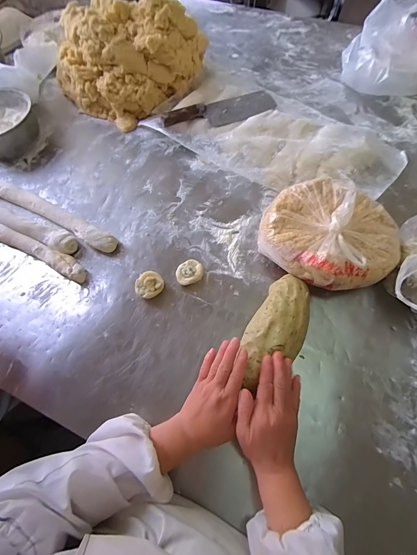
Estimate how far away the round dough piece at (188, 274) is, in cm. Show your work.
Edges: (175, 272), (203, 272)
True size ≈ 5.7 cm
Size in pixels = 203 − 175 = 28 px
Focal length ≈ 260 px
Depth = focal length × true size / size in pixels = 260 × 5.7 / 28 = 52.9 cm
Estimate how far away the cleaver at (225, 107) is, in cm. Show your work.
Edges: (162, 124), (275, 101)
True size ≈ 29.2 cm
Size in pixels = √((275 − 162)² + (124 − 101)²) = 115 px
Depth = focal length × true size / size in pixels = 260 × 29.2 / 115 = 66.0 cm
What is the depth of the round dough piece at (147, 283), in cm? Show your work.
Edges: (134, 285), (164, 285)
True size ≈ 5.9 cm
Size in pixels = 164 − 134 = 30 px
Depth = focal length × true size / size in pixels = 260 × 5.9 / 30 = 51.1 cm
